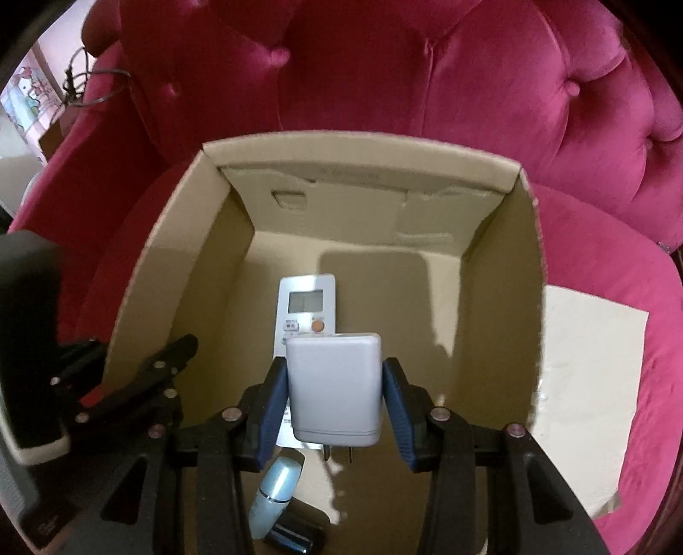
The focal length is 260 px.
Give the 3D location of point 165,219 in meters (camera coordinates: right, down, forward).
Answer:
(-0.110, -0.048, 0.137)

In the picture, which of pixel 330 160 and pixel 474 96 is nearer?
pixel 330 160

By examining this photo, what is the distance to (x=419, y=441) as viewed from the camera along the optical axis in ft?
0.215

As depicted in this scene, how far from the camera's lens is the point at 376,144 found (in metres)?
0.129

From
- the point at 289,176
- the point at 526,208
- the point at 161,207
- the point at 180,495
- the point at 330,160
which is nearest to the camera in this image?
the point at 180,495

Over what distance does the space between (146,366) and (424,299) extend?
0.680 feet

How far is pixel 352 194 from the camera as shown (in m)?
0.176

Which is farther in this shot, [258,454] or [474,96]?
[474,96]

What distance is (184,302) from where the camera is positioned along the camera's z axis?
16.1cm

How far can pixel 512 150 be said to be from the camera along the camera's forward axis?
0.767ft

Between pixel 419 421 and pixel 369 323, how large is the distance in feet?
0.448

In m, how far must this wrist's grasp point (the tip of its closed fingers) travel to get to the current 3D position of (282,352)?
0.071

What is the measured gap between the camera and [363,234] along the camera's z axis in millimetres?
218

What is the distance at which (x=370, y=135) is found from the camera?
12.7 centimetres

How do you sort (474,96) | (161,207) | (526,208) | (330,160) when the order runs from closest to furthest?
(526,208) → (330,160) → (474,96) → (161,207)

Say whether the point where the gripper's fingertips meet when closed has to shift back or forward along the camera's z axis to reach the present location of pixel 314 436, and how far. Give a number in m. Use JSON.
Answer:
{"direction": "back", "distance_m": 0.027}

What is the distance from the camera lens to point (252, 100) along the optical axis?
265 millimetres

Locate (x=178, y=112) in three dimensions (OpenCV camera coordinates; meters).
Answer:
(-0.251, -0.288, 0.282)

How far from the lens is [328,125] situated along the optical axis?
28.5 cm

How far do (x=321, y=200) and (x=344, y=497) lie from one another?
0.231 metres

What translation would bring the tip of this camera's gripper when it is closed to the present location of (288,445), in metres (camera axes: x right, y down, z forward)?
(-0.035, 0.069, 0.031)

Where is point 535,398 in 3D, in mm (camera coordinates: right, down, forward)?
(76, 40, 74)

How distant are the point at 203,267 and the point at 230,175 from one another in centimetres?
7.4

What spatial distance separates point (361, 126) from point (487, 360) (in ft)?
0.958

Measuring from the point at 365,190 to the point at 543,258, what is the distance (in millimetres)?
121

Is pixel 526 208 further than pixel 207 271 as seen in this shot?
No

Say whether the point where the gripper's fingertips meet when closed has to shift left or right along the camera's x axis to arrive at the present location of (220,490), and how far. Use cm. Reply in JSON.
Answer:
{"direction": "left", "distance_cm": 2.9}
